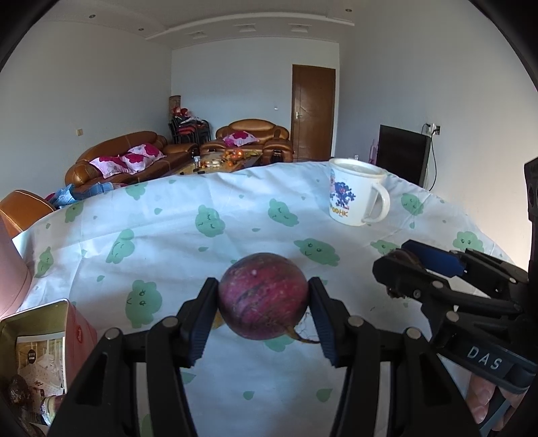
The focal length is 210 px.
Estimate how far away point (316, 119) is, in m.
3.644
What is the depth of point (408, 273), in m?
0.099
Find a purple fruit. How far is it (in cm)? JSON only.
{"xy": [263, 300], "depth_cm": 9.2}
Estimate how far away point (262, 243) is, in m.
0.275
